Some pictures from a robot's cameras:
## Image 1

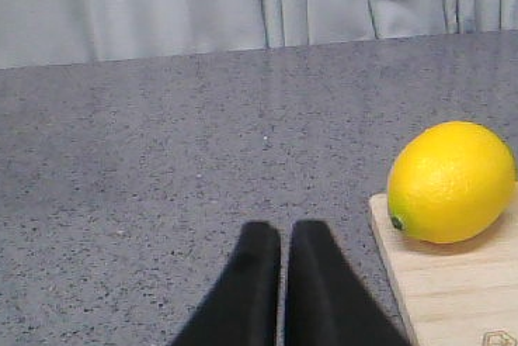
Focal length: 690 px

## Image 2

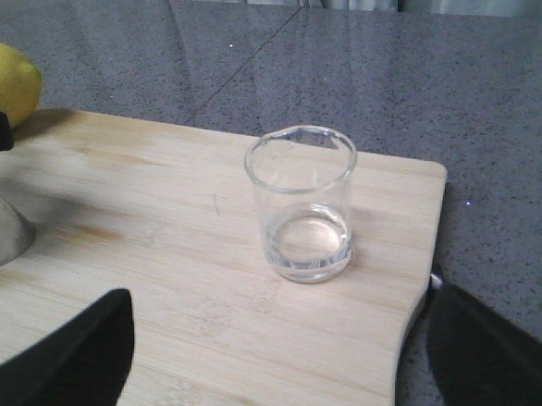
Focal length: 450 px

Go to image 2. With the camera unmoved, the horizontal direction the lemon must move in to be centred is right.
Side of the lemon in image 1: right.
